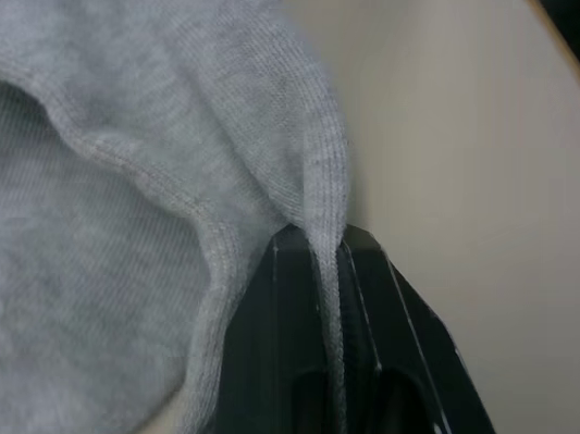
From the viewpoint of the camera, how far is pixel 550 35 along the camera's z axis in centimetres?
12.9

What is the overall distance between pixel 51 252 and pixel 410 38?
0.110 meters

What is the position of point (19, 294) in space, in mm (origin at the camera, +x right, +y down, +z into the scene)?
(-52, 15, 79)

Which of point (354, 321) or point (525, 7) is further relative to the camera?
point (525, 7)

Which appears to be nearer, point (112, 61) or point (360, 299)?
point (360, 299)

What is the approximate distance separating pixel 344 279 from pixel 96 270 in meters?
0.049

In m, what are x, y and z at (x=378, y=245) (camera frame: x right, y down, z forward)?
(0.015, 0.005, 0.077)

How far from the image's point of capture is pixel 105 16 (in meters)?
0.097

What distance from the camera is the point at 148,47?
0.317 ft

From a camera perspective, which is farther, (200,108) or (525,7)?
(525,7)

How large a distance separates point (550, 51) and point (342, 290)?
0.352 feet

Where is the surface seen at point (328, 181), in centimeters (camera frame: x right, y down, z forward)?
(0.7, -0.7, 8.2)

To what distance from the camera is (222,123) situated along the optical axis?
93 mm

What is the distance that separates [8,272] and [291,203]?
2.22 inches

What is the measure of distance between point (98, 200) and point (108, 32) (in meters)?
0.041

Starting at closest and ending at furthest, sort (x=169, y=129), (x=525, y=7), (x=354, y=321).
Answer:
(x=354, y=321), (x=169, y=129), (x=525, y=7)

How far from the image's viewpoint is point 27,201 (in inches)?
3.41

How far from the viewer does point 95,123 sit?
8.5cm

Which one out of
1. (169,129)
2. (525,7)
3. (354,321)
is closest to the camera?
(354,321)

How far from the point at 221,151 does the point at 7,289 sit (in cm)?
5.0

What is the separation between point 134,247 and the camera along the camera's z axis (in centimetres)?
8.7

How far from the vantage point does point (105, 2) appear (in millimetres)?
99

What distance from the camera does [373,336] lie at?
0.063 metres
